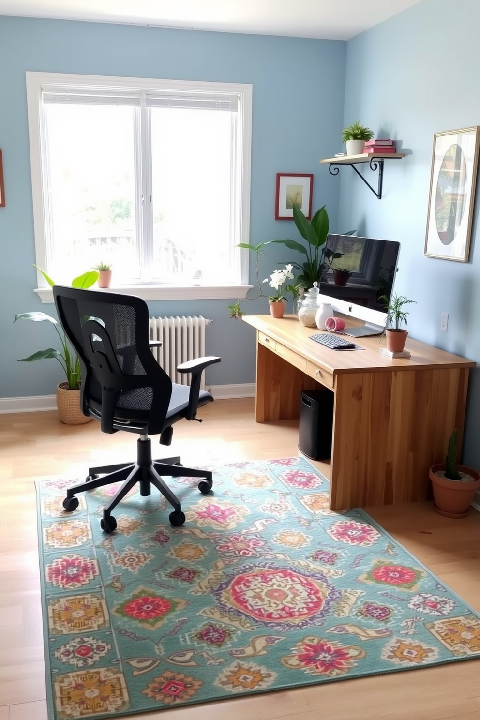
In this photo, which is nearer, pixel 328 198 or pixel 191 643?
pixel 191 643

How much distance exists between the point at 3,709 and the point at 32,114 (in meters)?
3.27

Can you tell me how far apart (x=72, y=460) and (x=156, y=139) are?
2.10 meters

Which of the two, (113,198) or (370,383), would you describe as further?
(113,198)

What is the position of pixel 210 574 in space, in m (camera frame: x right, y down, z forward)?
(-0.11, 0.80, 2.45)

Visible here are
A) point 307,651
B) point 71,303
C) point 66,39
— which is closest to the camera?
point 307,651

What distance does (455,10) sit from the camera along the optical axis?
10.2 ft

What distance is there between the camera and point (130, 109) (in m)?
4.11

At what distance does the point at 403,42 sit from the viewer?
360 centimetres

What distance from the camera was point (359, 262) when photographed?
3.43 m

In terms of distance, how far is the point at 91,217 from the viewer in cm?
420

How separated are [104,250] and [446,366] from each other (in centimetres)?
235

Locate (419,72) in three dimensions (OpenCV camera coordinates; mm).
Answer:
(942, -1509, 3441)

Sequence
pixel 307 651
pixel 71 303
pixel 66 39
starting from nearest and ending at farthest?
pixel 307 651, pixel 71 303, pixel 66 39

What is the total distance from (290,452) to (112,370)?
1.40m

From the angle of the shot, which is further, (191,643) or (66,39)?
(66,39)

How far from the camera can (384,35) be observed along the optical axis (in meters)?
3.80

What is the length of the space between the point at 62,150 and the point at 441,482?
2956 millimetres

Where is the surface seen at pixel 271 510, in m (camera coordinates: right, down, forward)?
(0.14, 0.68, 2.97)

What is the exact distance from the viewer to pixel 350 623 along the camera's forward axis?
2178 mm

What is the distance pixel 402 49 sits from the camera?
3.61 metres

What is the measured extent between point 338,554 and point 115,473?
110 centimetres

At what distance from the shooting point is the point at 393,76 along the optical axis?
12.2 feet
